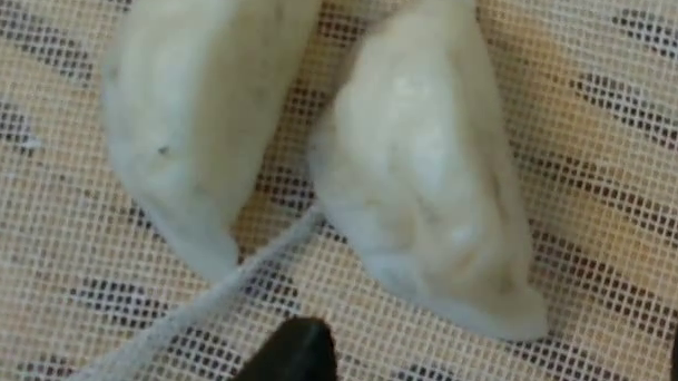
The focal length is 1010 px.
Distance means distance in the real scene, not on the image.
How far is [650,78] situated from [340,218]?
0.06m

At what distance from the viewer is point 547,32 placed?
0.542 ft

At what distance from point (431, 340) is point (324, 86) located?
4.5 centimetres

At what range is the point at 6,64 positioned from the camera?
172mm

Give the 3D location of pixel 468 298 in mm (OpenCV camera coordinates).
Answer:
(19, 16, 149)

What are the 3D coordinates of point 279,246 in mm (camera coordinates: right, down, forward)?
(-9, 9, 160)

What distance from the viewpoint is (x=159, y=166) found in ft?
0.50

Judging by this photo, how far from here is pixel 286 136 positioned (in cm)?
16.5

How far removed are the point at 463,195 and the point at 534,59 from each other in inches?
1.24

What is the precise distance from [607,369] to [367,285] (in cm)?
3.9

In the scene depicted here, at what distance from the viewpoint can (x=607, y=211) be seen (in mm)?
159

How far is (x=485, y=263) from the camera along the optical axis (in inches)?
5.84

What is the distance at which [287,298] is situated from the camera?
6.21 inches

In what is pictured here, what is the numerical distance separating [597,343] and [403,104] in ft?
0.16

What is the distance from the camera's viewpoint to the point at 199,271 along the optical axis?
0.530 feet

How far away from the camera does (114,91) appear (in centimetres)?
15.7

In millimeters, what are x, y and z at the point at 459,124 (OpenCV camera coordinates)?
(18, -10, 147)

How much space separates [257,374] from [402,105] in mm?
59
